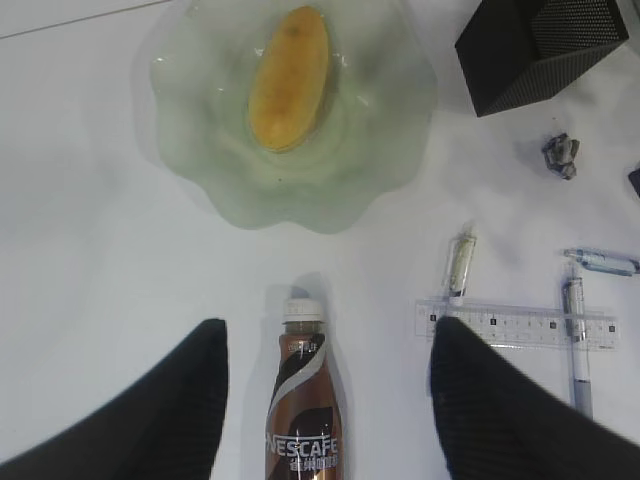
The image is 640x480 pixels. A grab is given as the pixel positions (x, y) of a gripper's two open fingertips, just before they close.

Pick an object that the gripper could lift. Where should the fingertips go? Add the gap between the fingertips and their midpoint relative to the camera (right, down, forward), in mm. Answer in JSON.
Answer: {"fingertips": [[547, 178], [579, 128]], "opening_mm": 56, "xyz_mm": [215, -62, 439]}

